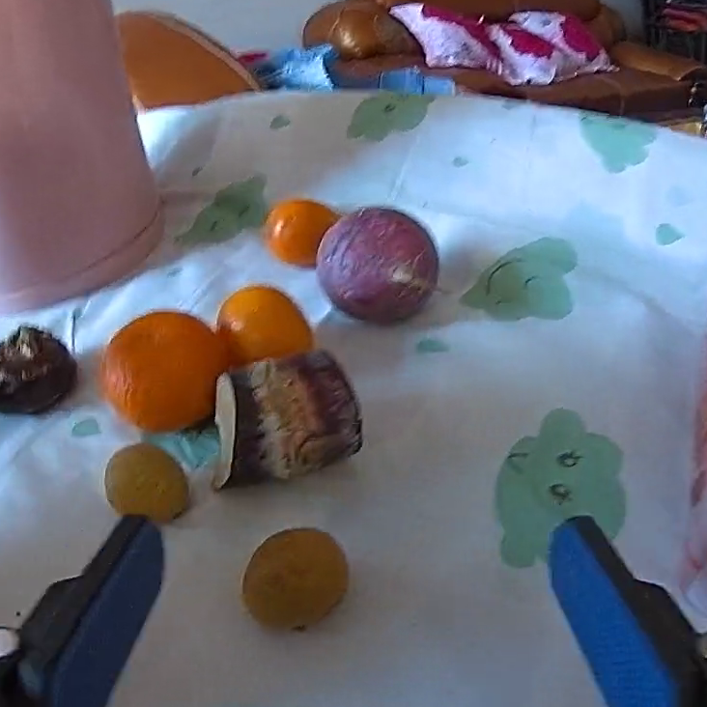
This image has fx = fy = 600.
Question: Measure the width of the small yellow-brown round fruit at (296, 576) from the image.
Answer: 3 centimeters.

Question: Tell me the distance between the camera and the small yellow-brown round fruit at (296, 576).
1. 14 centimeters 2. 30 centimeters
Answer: 1. 14 centimeters

